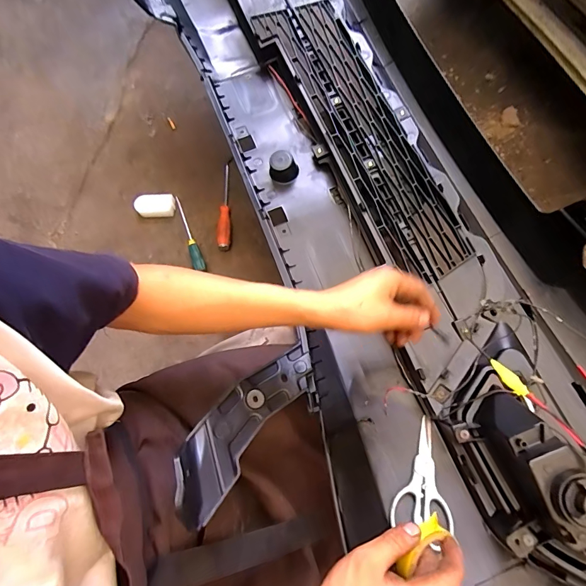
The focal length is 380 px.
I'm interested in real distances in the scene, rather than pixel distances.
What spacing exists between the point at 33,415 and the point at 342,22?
0.823 meters

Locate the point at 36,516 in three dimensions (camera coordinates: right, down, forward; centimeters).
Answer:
(-14.1, 12.3, 20.9)

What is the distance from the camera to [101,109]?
1.088 metres

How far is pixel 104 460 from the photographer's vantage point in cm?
24.3

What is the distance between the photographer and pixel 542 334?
531 mm

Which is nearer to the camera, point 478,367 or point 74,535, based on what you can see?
point 74,535

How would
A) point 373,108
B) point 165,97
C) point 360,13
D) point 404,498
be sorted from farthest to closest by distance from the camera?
1. point 165,97
2. point 360,13
3. point 373,108
4. point 404,498

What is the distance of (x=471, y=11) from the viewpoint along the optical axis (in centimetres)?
107.7

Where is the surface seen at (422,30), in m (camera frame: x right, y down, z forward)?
(0.429, -0.869, 1.262)

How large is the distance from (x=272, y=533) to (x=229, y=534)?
0.055 metres

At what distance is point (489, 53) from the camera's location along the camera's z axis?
1.119 meters

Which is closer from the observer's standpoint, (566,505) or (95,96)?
(566,505)

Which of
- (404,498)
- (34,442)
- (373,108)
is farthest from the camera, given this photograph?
(373,108)

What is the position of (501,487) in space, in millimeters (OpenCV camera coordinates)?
(250, 234, 458)

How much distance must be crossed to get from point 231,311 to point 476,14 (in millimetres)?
1195

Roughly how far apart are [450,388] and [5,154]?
1.227 meters

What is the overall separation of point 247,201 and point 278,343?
556mm

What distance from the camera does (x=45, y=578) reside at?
218mm

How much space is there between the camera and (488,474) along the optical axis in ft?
1.537

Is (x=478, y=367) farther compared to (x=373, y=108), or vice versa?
(x=373, y=108)

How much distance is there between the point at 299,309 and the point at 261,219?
11.65 inches

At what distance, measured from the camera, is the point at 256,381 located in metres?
0.474

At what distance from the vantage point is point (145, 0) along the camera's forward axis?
2.315ft
